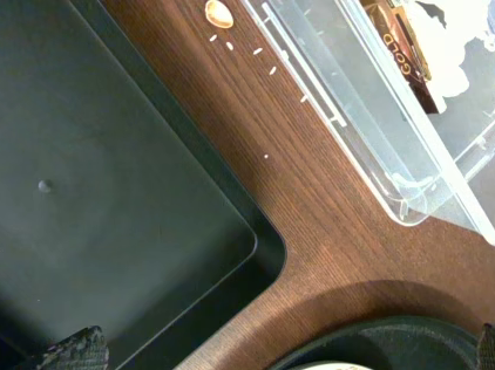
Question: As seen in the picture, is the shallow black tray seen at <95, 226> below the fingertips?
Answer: no

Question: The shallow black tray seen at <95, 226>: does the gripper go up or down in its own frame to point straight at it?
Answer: down

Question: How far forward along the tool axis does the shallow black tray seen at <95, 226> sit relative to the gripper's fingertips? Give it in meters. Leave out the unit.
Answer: 0.148

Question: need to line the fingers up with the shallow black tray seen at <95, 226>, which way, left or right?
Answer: left

